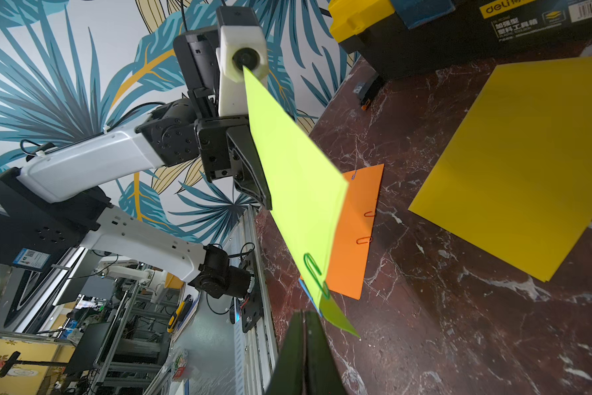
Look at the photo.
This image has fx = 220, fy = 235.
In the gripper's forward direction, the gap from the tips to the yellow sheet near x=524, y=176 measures 6 inches.
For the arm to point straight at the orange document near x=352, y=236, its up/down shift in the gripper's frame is 5 inches down.
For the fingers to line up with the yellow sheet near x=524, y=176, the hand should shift 9 inches right.
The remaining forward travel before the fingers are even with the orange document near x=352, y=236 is 10 inches.
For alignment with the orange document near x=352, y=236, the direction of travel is right.
